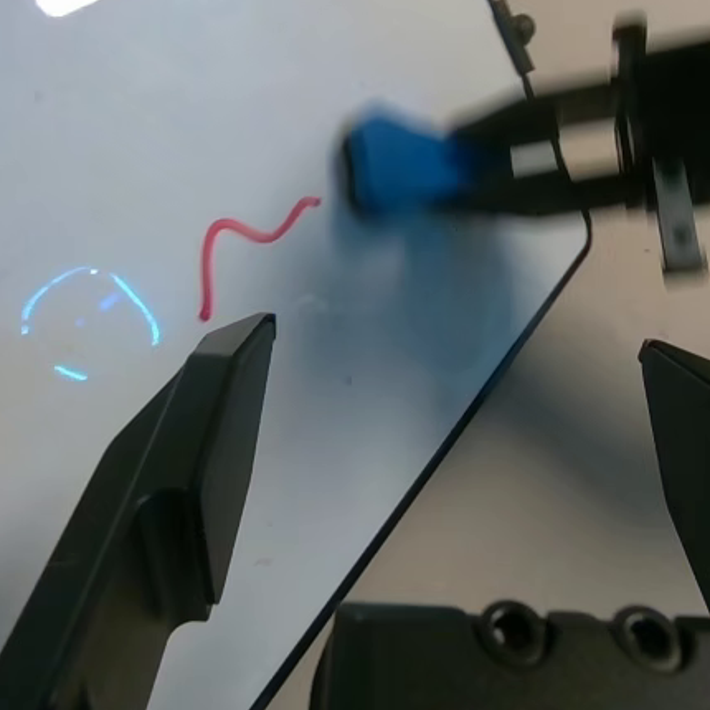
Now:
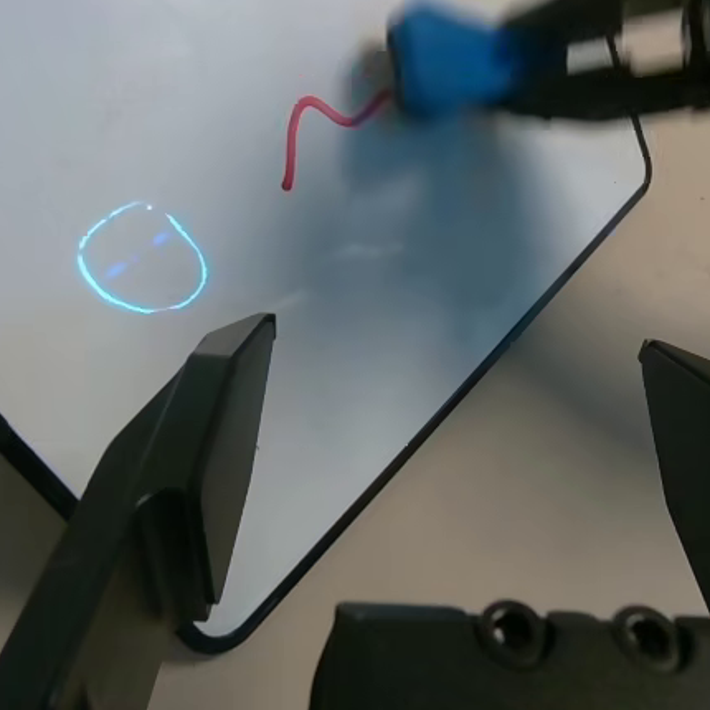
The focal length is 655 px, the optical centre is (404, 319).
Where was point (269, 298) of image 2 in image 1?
hidden
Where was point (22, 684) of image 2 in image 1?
on the gripper
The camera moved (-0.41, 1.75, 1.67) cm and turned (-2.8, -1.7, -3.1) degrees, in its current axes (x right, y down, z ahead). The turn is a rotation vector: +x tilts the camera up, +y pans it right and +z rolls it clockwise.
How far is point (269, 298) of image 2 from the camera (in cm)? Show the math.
Same point in image 1: hidden, so can't triangulate
Estimated depth ≈ 20.7 cm
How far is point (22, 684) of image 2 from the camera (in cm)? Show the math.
Same point in image 1: it moves with the camera, so can't triangulate
Estimated depth ≈ 5.6 cm
